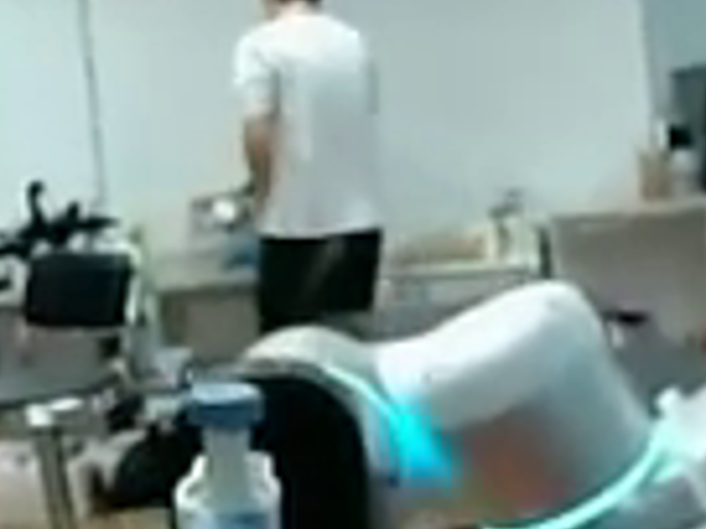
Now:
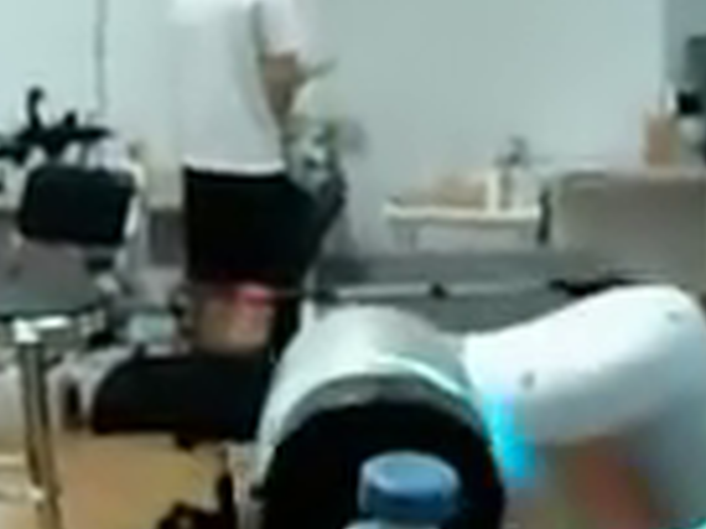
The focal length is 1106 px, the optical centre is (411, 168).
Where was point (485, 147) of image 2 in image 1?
[480, 199]
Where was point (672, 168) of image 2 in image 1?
[669, 201]
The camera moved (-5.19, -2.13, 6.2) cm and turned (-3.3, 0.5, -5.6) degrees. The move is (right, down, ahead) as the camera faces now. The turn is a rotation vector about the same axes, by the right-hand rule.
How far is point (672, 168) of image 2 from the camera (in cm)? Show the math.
Same point in image 1: (669, 201)
Lens distortion: small
Corrected for the turn = (669, 201) rotated by (3.3, -0.5, 5.6) degrees = (657, 162)
Shift in x = 657 − 672 = -15 px
Pixels from centre = 657 − 411 = 246 px
Depth = (focal length × move right − pixels from centre × move ahead) / shift = (1106 × (-5.19) − 246 × 6.2) / (-15) = (-5740.14 − 1525.2) / (-15) = -7265.34 / (-15) = 484.4 cm
